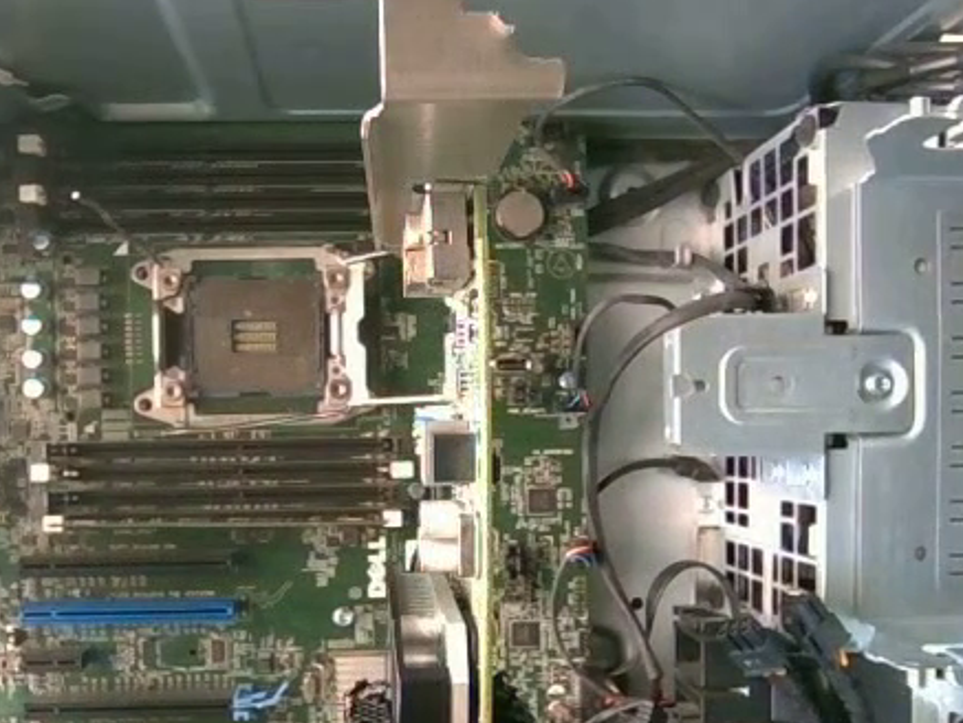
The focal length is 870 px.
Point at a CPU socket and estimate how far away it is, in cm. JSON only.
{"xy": [254, 322], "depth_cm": 36.9}
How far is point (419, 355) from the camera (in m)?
0.374
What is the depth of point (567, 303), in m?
0.375
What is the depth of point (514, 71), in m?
0.120
